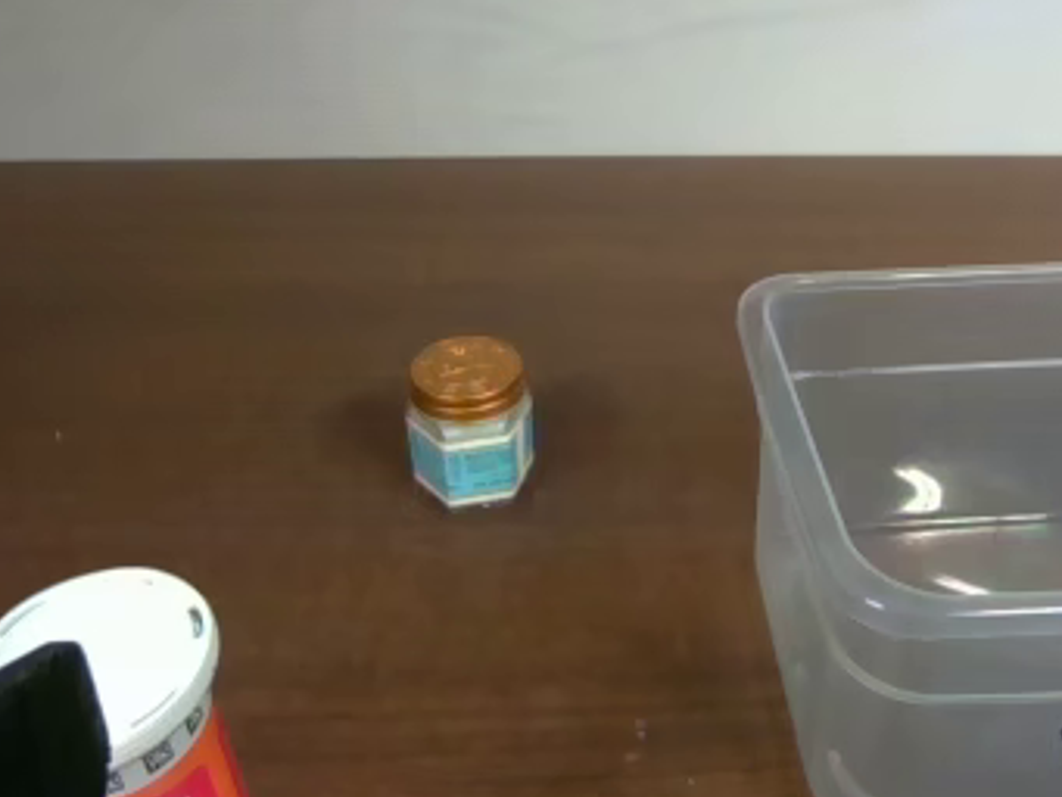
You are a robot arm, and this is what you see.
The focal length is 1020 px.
Q: If both were the same real size, which would look bigger in the photo: the gold-lidded Tiger Balm jar or the white cap at [132, 611]?
A: the white cap
Q: Facing the camera, which way do I nudge the white cap at [132, 611] so it gets nearer the gold-lidded Tiger Balm jar, my right or left?
A: left
Q: The arm must reach the white cap at [132, 611], starting from the gold-lidded Tiger Balm jar; which direction across the image is that, right or left?
A: left
